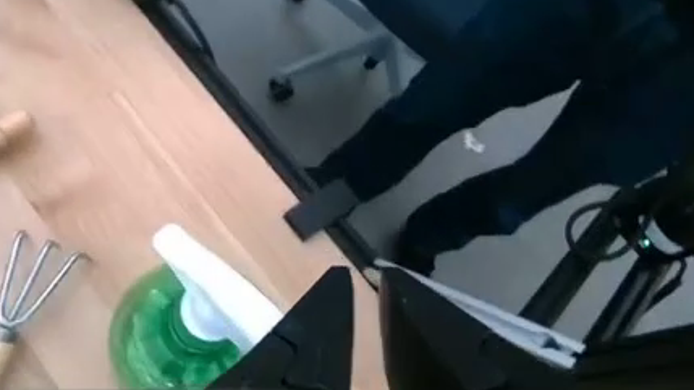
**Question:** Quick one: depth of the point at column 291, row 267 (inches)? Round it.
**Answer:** 15 inches.

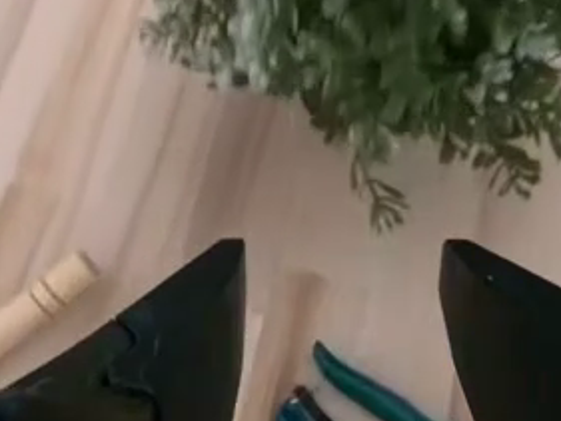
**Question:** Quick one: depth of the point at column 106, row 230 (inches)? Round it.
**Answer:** 12 inches.

